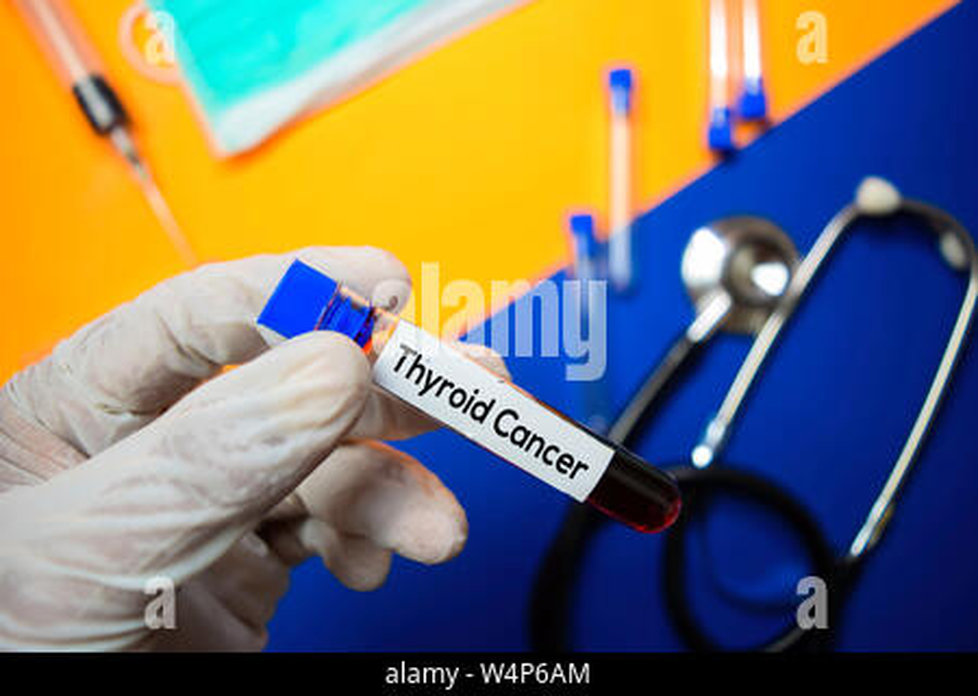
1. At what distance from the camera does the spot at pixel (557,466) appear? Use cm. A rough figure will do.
17 centimeters
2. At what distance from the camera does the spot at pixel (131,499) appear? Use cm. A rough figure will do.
16 centimeters
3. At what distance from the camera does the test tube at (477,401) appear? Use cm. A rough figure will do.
16 centimeters
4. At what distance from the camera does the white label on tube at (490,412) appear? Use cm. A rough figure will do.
16 centimeters
